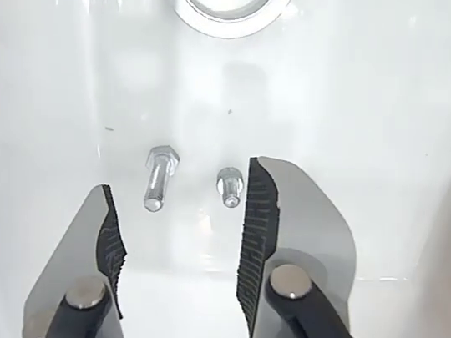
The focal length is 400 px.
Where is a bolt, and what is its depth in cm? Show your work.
Location: (162, 162)
Opposite edges: (145, 208), (168, 145)
Size in the image = √((168 − 145)² + (208 − 145)²) = 67 px
Real size ≈ 3.0 cm
Distance = focal length × real size / size in the image = 400 × 3.0 / 67 = 17.9 cm
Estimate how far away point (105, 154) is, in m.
0.18
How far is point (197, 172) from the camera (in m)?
0.19
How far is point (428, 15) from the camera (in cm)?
15.4
